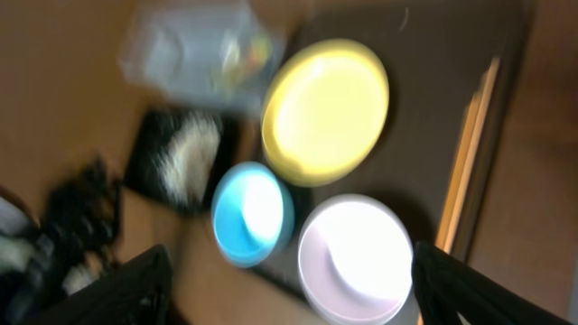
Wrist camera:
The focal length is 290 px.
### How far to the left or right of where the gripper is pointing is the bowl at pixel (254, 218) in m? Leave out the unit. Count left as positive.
+0.05

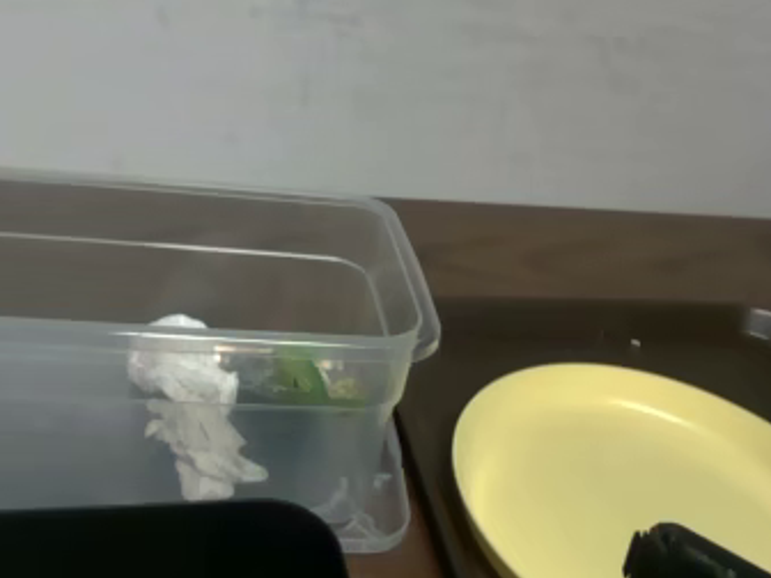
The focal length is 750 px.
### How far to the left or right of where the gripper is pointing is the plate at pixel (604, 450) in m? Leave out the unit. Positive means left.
-0.15

